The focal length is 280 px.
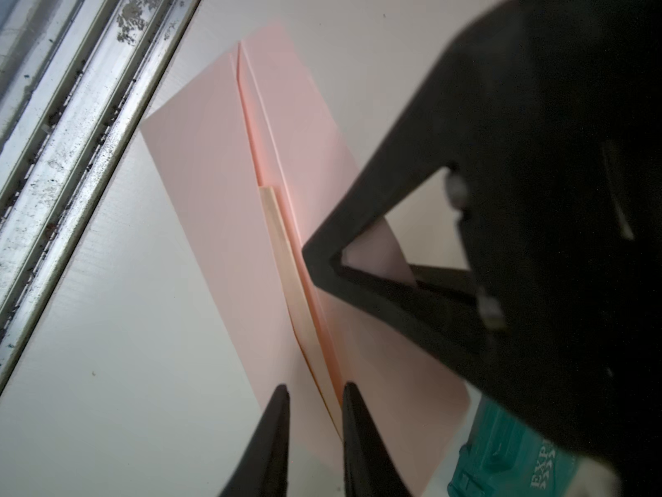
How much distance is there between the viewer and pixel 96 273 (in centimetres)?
21.1

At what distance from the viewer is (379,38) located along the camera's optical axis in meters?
0.295

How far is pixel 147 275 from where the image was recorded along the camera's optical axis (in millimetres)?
226

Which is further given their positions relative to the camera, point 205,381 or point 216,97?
point 205,381

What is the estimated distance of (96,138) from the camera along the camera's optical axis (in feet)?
0.675

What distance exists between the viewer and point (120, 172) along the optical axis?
212 millimetres

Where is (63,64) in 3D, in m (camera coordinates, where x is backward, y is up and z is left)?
(-0.190, 0.127, 0.199)

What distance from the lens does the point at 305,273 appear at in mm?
113

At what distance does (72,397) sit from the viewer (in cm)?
21.1

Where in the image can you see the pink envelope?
[211,224]

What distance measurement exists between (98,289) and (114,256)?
27 millimetres

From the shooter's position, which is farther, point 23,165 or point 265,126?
point 23,165

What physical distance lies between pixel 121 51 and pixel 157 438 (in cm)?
30.5

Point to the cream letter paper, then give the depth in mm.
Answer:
(287, 266), 115 mm

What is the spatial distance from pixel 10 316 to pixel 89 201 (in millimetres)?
96

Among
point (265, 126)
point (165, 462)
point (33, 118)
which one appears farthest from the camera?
point (165, 462)

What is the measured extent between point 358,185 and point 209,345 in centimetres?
23.9

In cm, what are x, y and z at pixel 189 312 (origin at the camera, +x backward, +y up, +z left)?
(-24.3, -5.4, 12.9)

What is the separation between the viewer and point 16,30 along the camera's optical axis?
17.7cm
